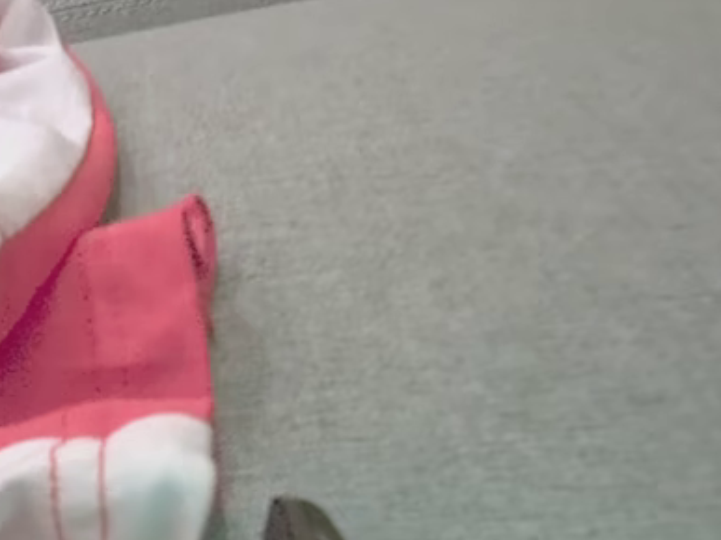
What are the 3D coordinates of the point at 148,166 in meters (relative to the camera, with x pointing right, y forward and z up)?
(-0.048, 0.219, 0.025)

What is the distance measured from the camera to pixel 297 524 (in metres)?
0.101

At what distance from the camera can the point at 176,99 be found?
0.818 ft

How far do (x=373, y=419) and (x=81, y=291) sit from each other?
5.1cm

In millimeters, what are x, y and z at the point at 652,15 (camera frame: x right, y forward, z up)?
(70, 282, 62)

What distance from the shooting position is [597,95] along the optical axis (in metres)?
0.241

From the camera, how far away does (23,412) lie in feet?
0.438

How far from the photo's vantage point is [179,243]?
6.04 inches

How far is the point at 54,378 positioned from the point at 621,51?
0.175 meters

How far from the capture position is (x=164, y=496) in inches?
3.97

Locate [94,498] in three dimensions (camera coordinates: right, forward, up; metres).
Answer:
(-0.028, 0.098, -0.025)

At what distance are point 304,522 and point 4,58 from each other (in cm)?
18.0

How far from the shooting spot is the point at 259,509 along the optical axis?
5.30 inches

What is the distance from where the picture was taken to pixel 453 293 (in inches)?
7.01

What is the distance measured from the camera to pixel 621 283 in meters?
0.181

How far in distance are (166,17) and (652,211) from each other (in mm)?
329

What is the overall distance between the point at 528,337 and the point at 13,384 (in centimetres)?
8.5
